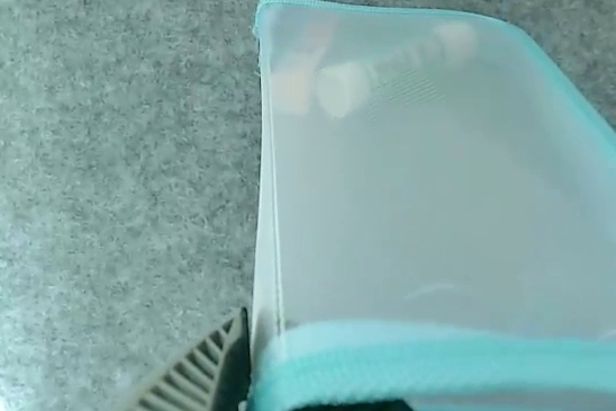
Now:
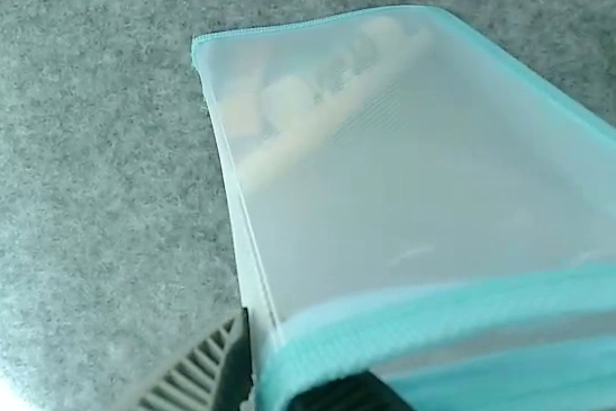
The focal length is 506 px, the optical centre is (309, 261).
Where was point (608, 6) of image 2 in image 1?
out of view
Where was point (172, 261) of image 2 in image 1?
[192, 287]
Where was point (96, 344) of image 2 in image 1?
[102, 368]
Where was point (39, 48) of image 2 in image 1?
[74, 52]
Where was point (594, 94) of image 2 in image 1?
out of view
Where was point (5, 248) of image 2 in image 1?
[14, 257]
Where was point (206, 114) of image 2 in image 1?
[242, 135]
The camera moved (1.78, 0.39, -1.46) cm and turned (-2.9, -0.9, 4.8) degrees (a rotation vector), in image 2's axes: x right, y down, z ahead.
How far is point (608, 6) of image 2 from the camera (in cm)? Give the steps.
Same point in image 1: out of view, so can't triangulate
Depth by eye ≈ 24.7 cm
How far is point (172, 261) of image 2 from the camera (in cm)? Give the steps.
Same point in image 1: (192, 287)
Lens distortion: small
Corrected for the turn = (192, 287) rotated by (2.9, 0.9, -4.8) degrees = (202, 271)
Parallax in x = 202 - 172 = 30 px
Pixels from centre = 202 - 309 = -107 px
Depth = (focal length * move right - pixels from centre * move ahead) / parallax = (506 * 1.78 - (-107) * (-1.46)) / 30 = (900.68 - 156.22) / 30 = 744.46 / 30 = 24.8 cm
